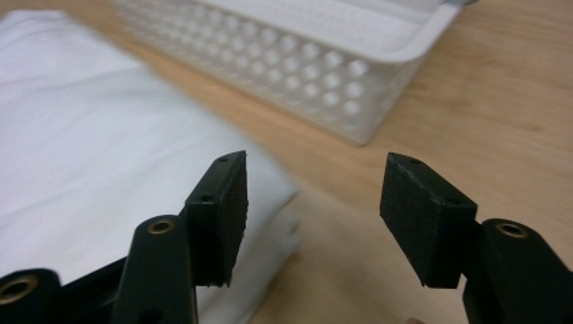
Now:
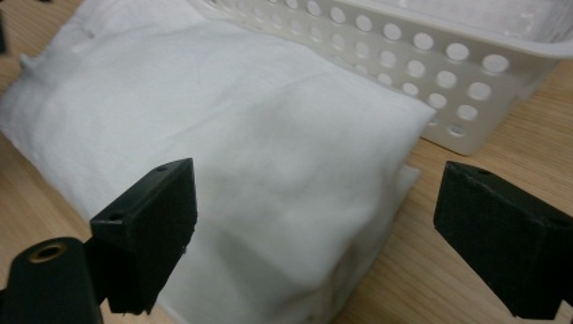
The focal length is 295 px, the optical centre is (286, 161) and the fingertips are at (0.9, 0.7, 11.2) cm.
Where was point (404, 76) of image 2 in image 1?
[305, 78]
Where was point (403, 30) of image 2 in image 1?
[297, 41]
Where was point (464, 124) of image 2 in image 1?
[355, 117]
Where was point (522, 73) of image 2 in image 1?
[376, 74]
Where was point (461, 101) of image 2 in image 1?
[348, 98]
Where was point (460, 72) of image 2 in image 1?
[339, 74]
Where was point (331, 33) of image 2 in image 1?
[249, 41]
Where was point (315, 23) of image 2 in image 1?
[237, 33]
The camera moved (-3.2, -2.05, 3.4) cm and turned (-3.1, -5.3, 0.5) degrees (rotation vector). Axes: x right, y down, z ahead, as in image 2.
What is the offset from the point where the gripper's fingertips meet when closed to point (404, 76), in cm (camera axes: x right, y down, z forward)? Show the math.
Same point in image 1: (305, 78)
Lens distortion: small
Corrected for the turn = (305, 78) rotated by (3.1, 5.3, -0.5) degrees = (332, 59)
Parallax in x = 332 − 404 = -72 px
Pixels from centre = 332 − 286 = 46 px
Depth = (focal length × move right − pixels from centre × move ahead) / parallax = (295 × (-3.2) − 46 × 3.4) / (-72) = (-944 − 156.4) / (-72) = -1100.4 / (-72) = 15.3 cm
Right of the camera = (x − centre x) × depth / focal length = (404 − 286) × 15.3 / 295 = 6.1 cm
Down from the camera = (y − centre y) × depth / focal length = (76 − 161) × 15.3 / 295 = -4.4 cm
Offset = (right, down, depth) − fingertips = (6.1, -4.4, 15.3) − (0.9, 0.7, 11.2) = (5.2, -5.1, 4.1) cm
Would closing now pinch that exact spot? no
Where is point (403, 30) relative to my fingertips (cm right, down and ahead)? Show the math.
Same point in image 1: (297, 41)
Lens distortion: small
Corrected for the turn = (297, 41) rotated by (3.1, 5.3, -0.5) degrees = (324, 21)
Parallax in x = 324 − 403 = -79 px
Pixels from centre = 324 − 286 = 38 px
Depth = (focal length × move right − pixels from centre × move ahead) / parallax = (295 × (-3.2) − 38 × 3.4) / (-79) = (-944 − 129.2) / (-79) = -1073.2 / (-79) = 13.6 cm
Right of the camera = (x − centre x) × depth / focal length = (403 − 286) × 13.6 / 295 = 5.4 cm
Down from the camera = (y − centre y) × depth / focal length = (30 − 161) × 13.6 / 295 = -6.0 cm
Offset = (right, down, depth) − fingertips = (5.4, -6.0, 13.6) − (0.9, 0.7, 11.2) = (4.5, -6.7, 2.4) cm
Would closing now pinch that exact spot? no
